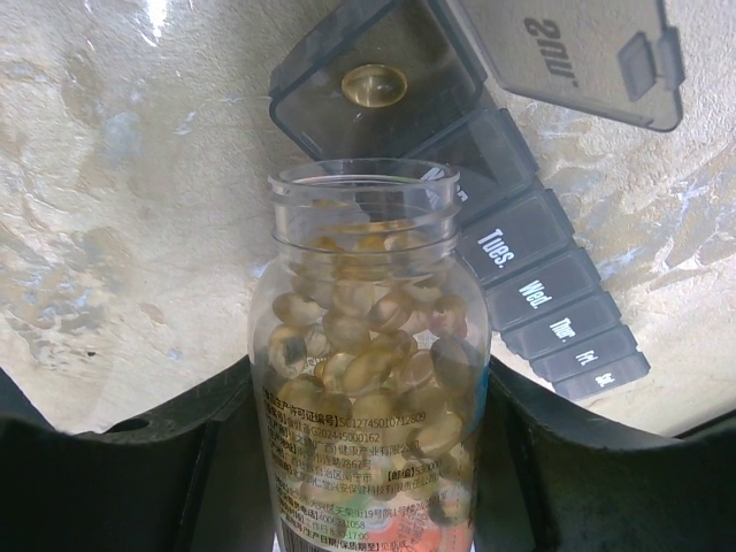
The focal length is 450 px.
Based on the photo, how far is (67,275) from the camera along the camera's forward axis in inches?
5.93

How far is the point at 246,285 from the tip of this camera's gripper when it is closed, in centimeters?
5.1

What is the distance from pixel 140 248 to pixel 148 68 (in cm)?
6.2

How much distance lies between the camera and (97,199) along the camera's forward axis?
12.8cm

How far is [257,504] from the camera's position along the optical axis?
9.9 centimetres

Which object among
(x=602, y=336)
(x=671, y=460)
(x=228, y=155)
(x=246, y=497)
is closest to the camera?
(x=671, y=460)

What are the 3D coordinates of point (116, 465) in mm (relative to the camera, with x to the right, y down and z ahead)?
(-28, 20, 48)

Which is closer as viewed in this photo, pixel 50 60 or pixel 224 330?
pixel 50 60

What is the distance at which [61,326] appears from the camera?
0.561 ft

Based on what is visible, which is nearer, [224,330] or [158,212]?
[158,212]

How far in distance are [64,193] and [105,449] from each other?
10.9cm

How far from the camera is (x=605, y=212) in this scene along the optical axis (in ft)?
0.500

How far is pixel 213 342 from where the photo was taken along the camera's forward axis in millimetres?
190

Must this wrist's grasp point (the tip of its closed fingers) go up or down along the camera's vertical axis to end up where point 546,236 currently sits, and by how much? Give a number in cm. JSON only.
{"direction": "up", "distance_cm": 3.1}

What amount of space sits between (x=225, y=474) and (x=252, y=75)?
86 millimetres

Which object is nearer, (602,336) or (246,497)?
(246,497)

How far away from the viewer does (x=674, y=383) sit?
274 mm

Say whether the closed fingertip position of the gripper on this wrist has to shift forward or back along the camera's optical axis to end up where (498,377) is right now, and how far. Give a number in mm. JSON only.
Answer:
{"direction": "back", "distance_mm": 49}

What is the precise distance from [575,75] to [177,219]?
0.375ft

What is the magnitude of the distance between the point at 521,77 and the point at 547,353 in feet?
0.404

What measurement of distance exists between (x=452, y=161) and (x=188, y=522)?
0.086m

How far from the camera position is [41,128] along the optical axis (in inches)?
4.33

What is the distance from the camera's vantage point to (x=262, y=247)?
150mm

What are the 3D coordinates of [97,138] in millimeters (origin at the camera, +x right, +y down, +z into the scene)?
(-71, -37, 114)

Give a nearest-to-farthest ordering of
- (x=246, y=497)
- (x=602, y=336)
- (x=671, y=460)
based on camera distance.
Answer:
(x=671, y=460) → (x=246, y=497) → (x=602, y=336)

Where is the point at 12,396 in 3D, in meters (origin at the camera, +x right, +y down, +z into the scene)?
(-0.171, 0.053, 0.209)

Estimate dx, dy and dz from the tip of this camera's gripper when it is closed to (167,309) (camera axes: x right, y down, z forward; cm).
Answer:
(-7.8, -0.8, 2.1)
